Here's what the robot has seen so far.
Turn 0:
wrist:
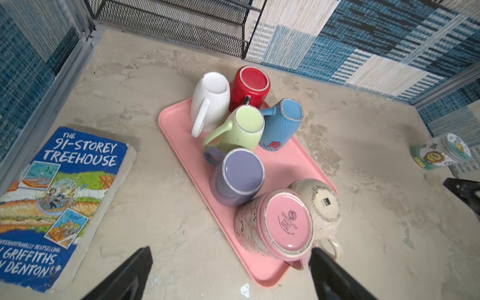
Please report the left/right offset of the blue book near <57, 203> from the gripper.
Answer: left 24.7 cm
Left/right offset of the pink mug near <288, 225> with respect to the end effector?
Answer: right 8.0 cm
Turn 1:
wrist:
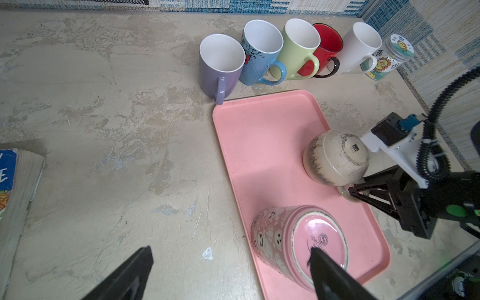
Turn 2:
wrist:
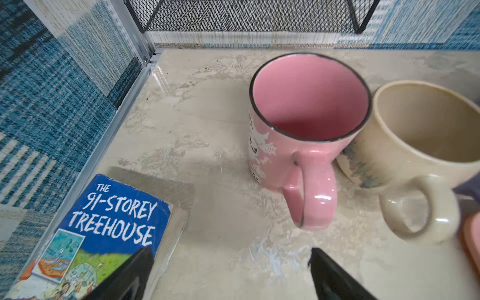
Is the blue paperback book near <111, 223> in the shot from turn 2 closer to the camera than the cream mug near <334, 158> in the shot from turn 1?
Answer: yes
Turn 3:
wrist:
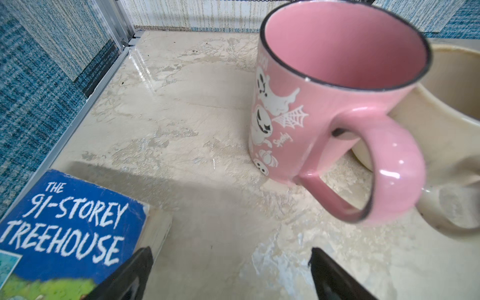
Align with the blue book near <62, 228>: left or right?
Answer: left
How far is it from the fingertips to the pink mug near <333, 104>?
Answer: 8.6 cm
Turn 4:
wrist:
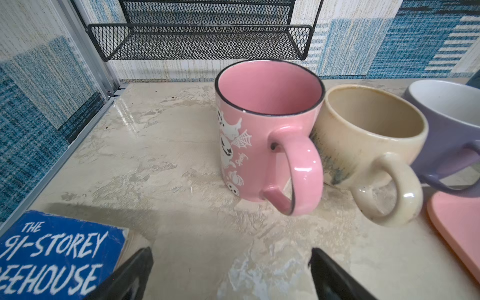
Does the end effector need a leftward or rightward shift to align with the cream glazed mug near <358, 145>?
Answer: right
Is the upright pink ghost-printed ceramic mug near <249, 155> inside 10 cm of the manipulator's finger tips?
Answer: yes
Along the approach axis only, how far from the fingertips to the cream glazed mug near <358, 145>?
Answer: 6.5 cm
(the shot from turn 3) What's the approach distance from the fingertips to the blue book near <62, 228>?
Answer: 3.0 cm
